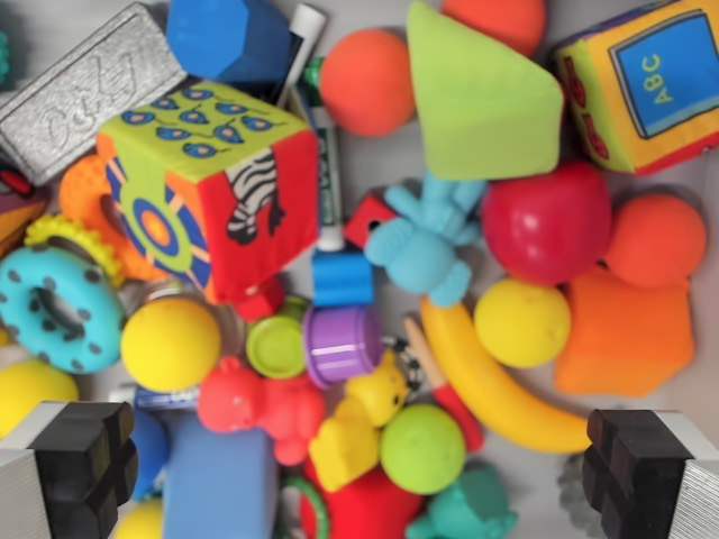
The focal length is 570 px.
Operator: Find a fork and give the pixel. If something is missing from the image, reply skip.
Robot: skip
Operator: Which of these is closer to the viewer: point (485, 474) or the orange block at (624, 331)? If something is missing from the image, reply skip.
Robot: The orange block at (624, 331).
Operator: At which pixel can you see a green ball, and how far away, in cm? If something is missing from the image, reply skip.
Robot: (422, 448), 39 centimeters
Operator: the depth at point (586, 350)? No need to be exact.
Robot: 37 centimeters.
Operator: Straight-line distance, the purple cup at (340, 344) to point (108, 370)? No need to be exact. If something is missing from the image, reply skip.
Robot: 19 centimeters.
